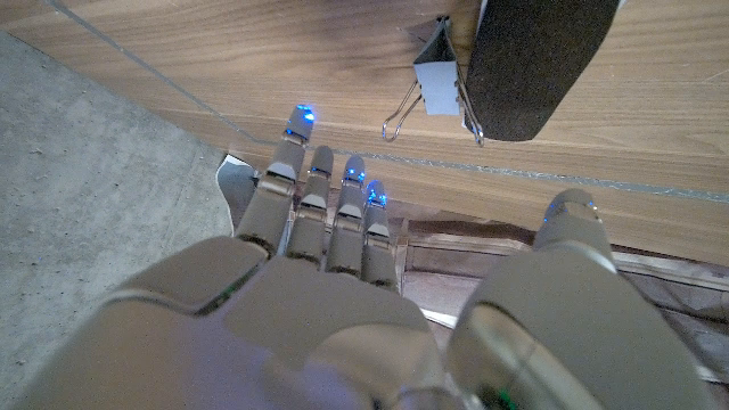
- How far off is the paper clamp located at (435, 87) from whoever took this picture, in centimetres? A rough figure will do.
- Roughly 17 centimetres.
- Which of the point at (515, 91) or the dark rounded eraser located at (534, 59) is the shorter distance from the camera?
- The dark rounded eraser located at (534, 59).
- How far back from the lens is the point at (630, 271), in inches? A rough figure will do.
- Roughly 19 inches.
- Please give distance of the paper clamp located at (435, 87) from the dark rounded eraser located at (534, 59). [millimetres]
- Roughly 56 millimetres.
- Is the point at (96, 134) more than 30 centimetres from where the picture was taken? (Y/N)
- Y.
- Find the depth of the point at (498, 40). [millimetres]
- Roughly 123 millimetres.
